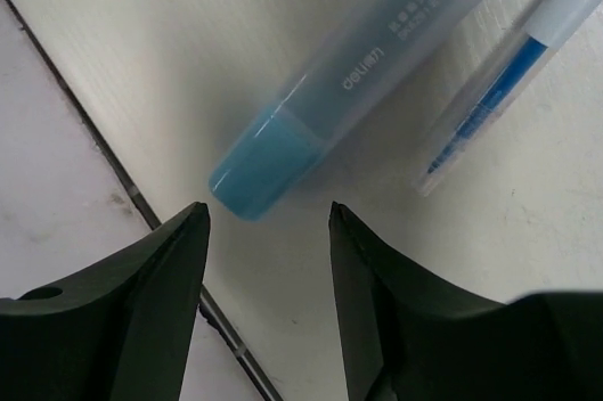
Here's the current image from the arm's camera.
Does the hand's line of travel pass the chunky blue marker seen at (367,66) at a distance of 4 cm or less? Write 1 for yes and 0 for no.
0
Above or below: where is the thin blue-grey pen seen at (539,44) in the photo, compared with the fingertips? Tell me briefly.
In the photo, the thin blue-grey pen seen at (539,44) is above the fingertips.
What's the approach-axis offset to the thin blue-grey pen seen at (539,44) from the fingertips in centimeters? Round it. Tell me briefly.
I'd say 1 cm.
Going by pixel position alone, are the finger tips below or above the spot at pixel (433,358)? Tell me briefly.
The finger tips appear above the spot at pixel (433,358) in the photo.
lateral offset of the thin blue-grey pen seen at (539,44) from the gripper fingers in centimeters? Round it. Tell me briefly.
Estimate: 7 cm right.
